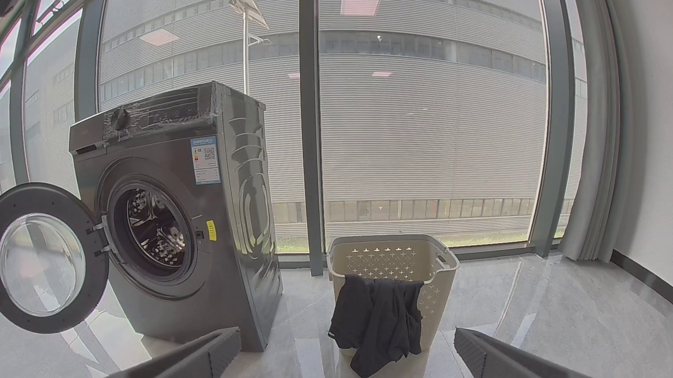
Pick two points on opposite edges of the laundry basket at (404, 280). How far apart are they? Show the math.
Real span ≈ 42.2 cm
Edge pixels: (334, 240), (445, 303)
Span in the image = sqrt((445 - 334)^2 + (303 - 240)^2) = 128 px
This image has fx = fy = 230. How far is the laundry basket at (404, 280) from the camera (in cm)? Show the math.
Distance = focal length * real span / span in the image = 230 * 42.2 / 128 = 75.8 cm
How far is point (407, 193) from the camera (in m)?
1.212
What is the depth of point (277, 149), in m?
1.099
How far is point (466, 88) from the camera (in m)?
1.022
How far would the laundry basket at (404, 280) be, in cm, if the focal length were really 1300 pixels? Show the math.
Distance = focal length * real span / span in the image = 1300 * 42.2 / 128 = 428.6 cm
